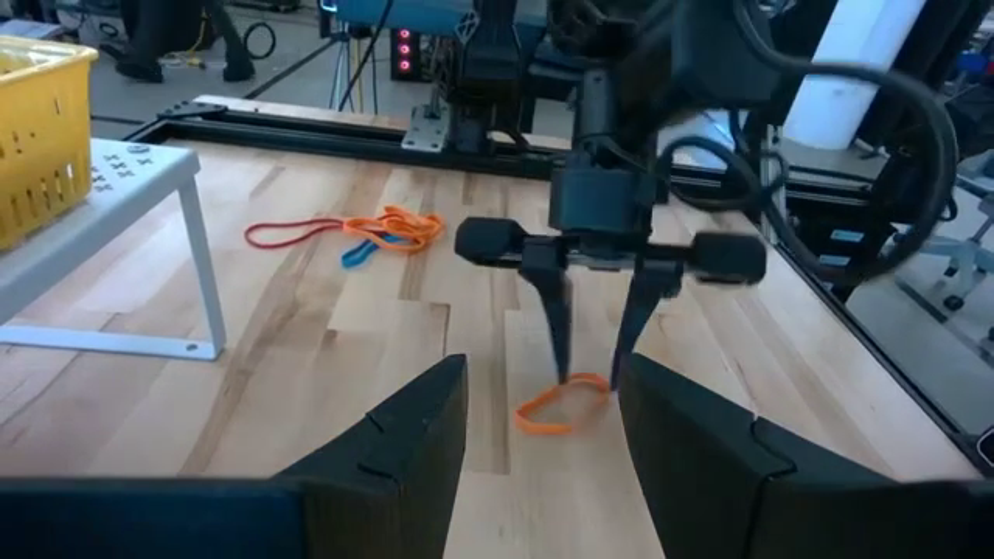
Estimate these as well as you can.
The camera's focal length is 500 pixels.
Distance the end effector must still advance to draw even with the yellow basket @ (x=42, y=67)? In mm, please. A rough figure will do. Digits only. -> 89
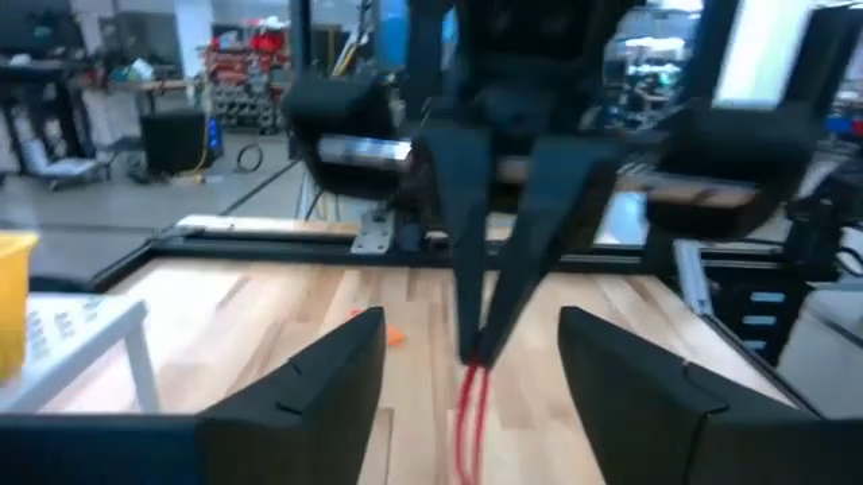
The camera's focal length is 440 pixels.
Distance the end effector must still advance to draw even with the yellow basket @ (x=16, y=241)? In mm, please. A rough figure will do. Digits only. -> 69
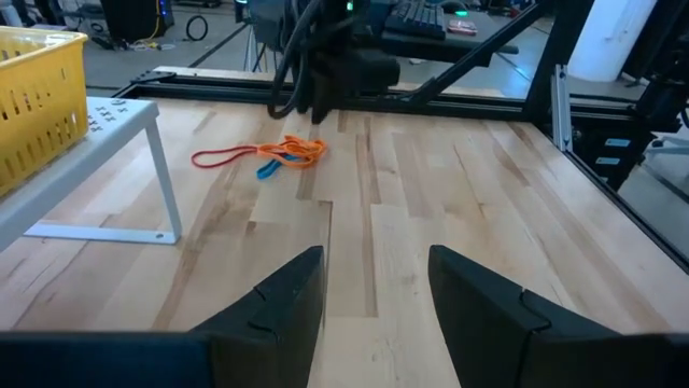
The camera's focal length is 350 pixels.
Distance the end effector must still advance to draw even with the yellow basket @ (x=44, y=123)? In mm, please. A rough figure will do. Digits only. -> 84
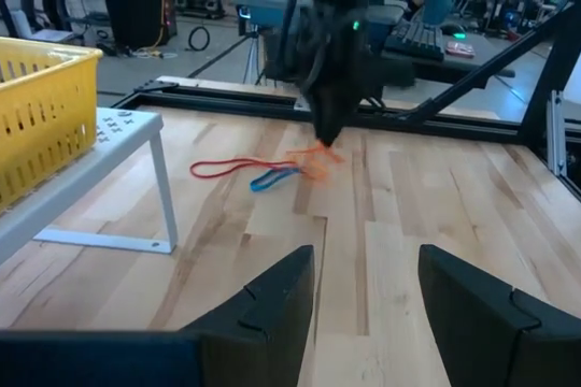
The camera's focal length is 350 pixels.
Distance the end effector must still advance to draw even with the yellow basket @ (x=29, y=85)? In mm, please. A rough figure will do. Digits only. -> 70
